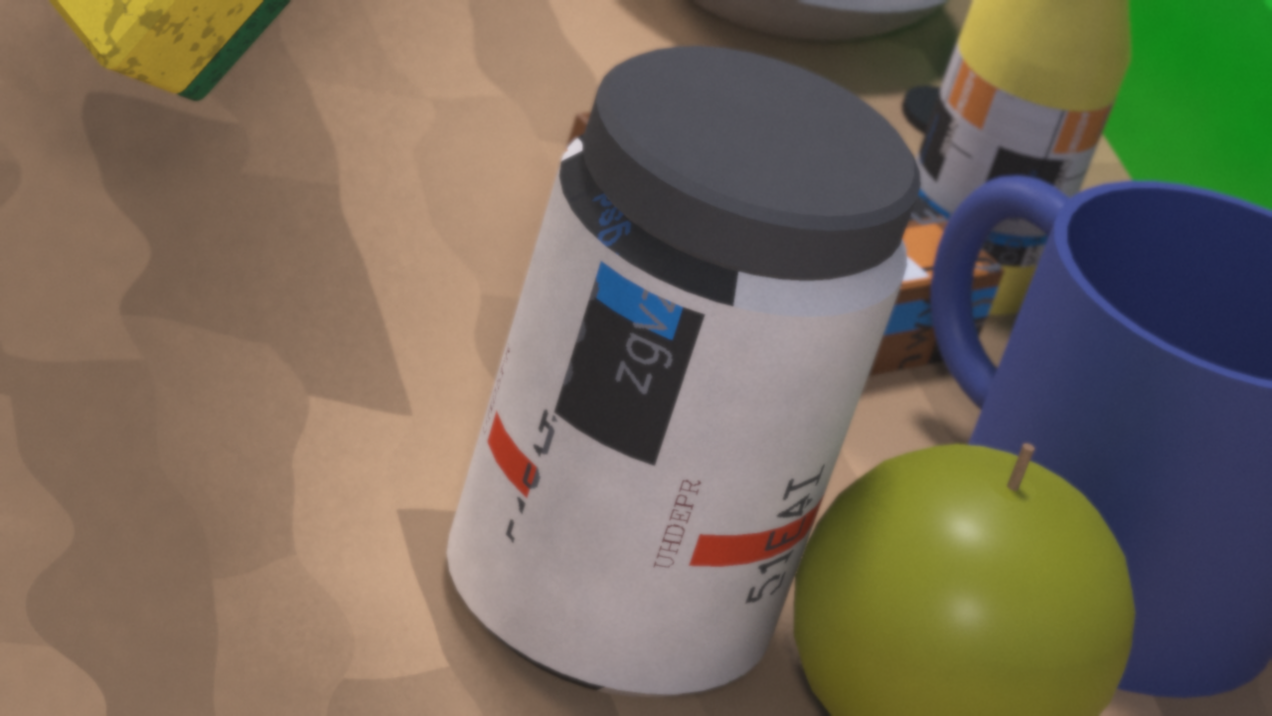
nearer to lens (the spot at pixel (x=303, y=633) / the spot at pixel (x=298, y=33)): the spot at pixel (x=303, y=633)
viewer distance to the jar located at (x=682, y=370): 67.2 cm
the mug located at (x=1140, y=400) z-depth: 73.8 cm
depth of the spot at pixel (x=798, y=175): 67.2 cm
the spot at pixel (x=637, y=101) depth value: 67.9 cm
depth of the spot at pixel (x=290, y=635): 70.9 cm
Distance (the spot at pixel (x=1087, y=606), the jar located at (x=682, y=370)): 9.7 cm
the spot at pixel (x=1087, y=606) depth from viewpoint: 69.6 cm
